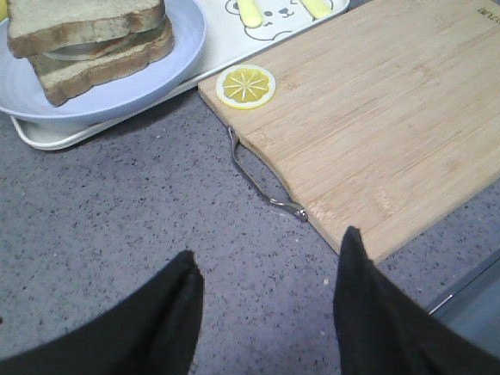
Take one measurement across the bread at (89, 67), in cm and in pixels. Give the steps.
Real size ~ 12.8 cm
Opposite edges: (40, 82), (173, 43)
Size in pixels = sqrt((173 - 40)**2 + (82 - 43)**2) = 139 px
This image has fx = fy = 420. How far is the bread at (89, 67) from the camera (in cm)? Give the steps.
Distance = focal length * real size / size in pixels = 420 * 12.8 / 139 = 38.7 cm
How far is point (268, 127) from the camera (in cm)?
37.3
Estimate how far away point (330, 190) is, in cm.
33.5
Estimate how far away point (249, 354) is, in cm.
28.4
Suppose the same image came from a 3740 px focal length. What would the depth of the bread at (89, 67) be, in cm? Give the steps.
Distance = focal length * real size / size in pixels = 3740 * 12.8 / 139 = 344.4 cm
